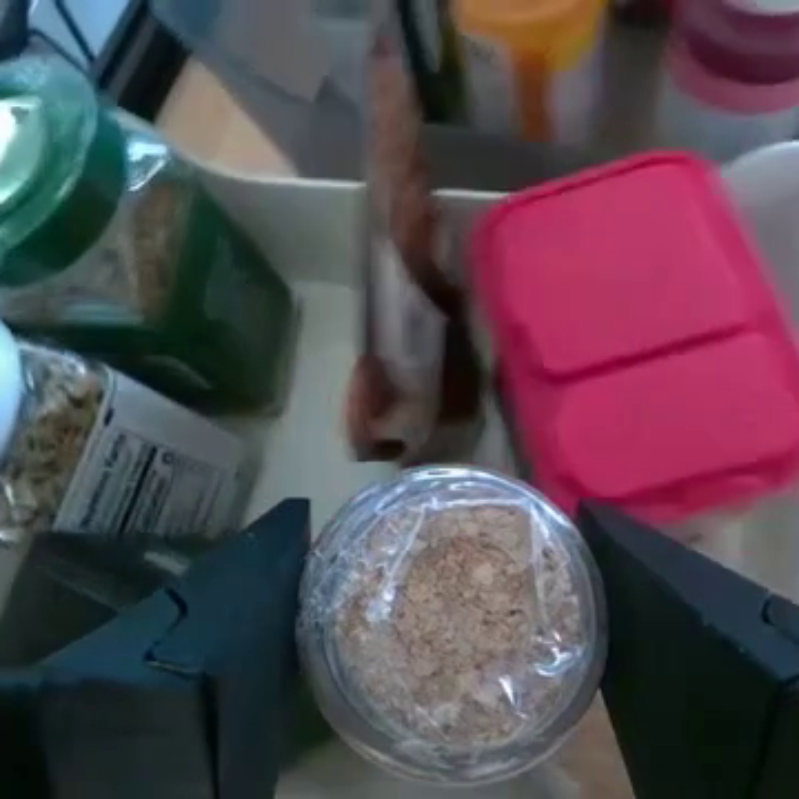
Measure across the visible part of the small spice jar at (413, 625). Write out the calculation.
Real span ≈ 3.7 cm
Opposite edges: (298, 625), (602, 625)
Apparent span = 602 - 298 = 304 px
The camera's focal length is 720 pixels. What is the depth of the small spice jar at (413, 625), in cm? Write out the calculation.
Distance = focal length * real span / apparent span = 720 * 3.7 / 304 = 8.8 cm
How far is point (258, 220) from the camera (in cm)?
21.0
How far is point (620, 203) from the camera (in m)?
0.129
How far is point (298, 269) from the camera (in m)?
0.229
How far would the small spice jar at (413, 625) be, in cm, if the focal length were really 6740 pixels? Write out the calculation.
Distance = focal length * real span / apparent span = 6740 * 3.7 / 304 = 82.0 cm
